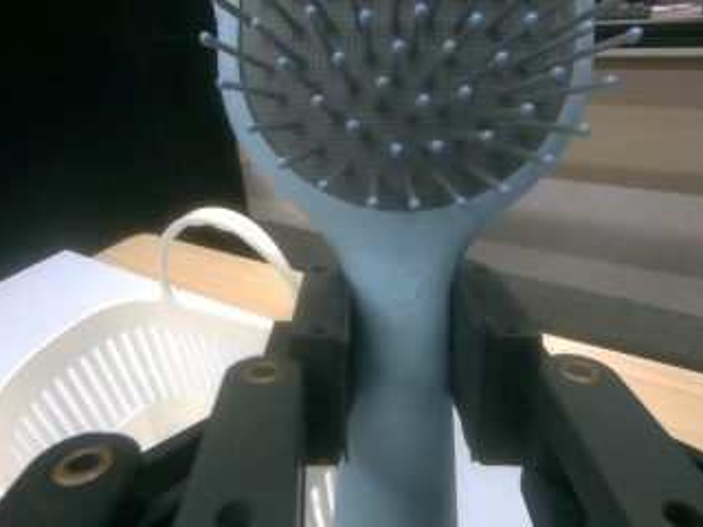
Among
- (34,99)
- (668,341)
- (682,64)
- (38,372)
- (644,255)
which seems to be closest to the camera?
(38,372)

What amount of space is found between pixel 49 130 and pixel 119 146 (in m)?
0.188

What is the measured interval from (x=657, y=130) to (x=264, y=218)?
1582mm

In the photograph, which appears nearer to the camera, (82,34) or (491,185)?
(491,185)

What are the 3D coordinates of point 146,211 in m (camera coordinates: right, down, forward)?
(-0.591, -0.149, 1.375)

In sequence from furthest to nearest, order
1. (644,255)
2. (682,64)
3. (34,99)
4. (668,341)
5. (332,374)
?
(644,255) → (668,341) → (682,64) → (34,99) → (332,374)

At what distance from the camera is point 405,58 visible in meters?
0.078

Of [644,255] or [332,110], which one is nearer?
[332,110]

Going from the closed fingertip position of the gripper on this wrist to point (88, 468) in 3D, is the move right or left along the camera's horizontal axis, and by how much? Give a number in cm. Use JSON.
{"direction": "left", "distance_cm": 4.1}

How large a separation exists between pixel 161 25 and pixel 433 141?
1.452 meters

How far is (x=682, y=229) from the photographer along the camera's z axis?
186.8 centimetres

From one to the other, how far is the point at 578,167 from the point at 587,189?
87.5 cm

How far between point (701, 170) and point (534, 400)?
1575 mm

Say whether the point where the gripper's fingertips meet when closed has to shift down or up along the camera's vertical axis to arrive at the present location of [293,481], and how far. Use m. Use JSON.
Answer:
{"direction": "down", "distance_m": 0.017}

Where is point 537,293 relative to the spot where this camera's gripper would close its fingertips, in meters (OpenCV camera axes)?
(0.614, 0.093, 1.483)

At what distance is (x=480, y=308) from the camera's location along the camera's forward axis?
8.1 cm

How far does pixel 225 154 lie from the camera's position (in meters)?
1.565

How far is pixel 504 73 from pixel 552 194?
2.379 m

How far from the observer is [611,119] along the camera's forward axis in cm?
136.7

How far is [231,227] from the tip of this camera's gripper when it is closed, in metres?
0.115

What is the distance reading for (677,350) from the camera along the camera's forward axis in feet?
4.294

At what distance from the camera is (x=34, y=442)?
222 mm

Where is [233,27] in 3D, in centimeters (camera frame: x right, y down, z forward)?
(-2.0, -4.1, 8.2)

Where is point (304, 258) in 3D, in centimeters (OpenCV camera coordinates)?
(-19.2, -2.3, 196.1)

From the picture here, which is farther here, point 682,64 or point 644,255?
point 644,255

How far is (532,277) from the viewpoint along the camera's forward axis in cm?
167.3

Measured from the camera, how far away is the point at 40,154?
107.2 centimetres
